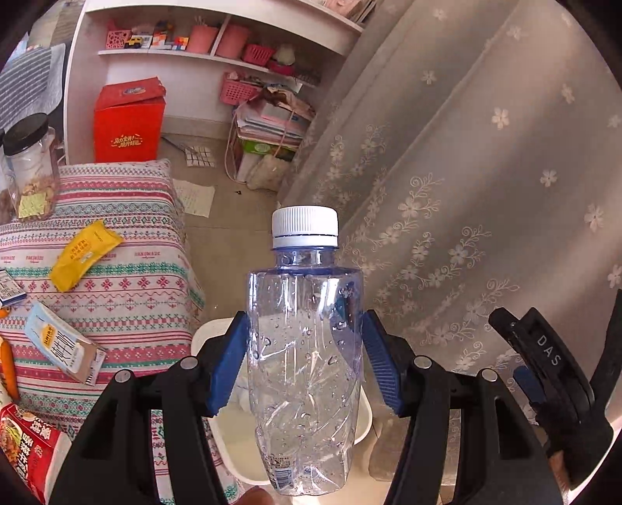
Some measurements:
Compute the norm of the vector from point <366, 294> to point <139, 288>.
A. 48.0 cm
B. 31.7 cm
A
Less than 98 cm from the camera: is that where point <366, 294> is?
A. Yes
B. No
A
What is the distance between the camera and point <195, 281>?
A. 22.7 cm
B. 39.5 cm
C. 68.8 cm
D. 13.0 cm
B
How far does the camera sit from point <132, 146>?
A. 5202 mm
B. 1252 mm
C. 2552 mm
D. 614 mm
D
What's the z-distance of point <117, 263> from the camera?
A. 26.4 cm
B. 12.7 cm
A
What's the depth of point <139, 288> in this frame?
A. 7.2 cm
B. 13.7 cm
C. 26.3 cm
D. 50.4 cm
C
